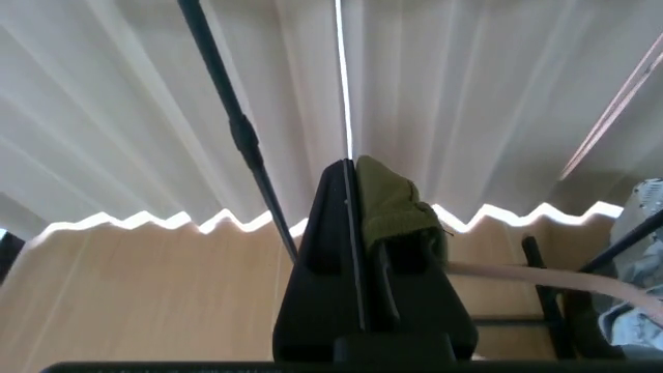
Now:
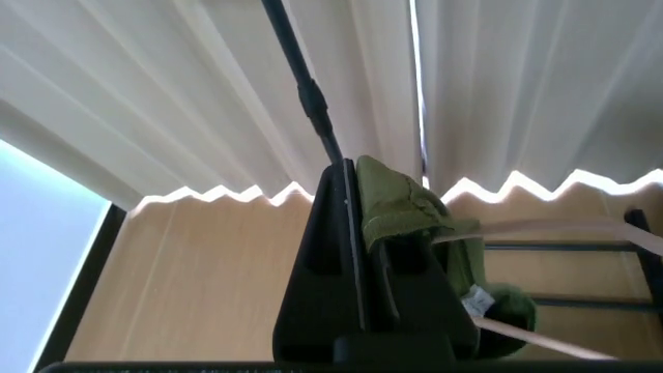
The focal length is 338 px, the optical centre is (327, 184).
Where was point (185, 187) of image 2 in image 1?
[103, 213]
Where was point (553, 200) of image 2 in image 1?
[467, 232]
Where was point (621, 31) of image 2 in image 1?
[510, 90]
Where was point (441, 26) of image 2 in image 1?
[368, 72]
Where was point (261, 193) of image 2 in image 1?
[189, 220]
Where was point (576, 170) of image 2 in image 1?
[485, 204]
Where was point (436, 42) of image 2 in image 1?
[363, 86]
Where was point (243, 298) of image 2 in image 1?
[165, 334]
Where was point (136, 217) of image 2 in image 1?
[38, 246]
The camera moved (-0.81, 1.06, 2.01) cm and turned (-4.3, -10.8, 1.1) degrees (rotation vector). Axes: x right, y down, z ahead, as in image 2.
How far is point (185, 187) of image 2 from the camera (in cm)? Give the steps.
Match in image 1: (103, 213)
Lens distortion: small
Without the rotation = (103, 213) rotated by (4.3, 10.8, -1.1) degrees = (186, 189)
Parallax in y = 189 − 187 = 2 px, too small to triangulate
Estimated depth ≈ 141.2 cm
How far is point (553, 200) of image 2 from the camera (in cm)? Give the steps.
Match in image 1: (467, 232)
Lens distortion: small
Without the rotation = (467, 232) rotated by (4.3, 10.8, -1.1) degrees = (548, 206)
Parallax in y = 206 − 200 = 6 px, too small to triangulate
Estimated depth ≈ 106.1 cm
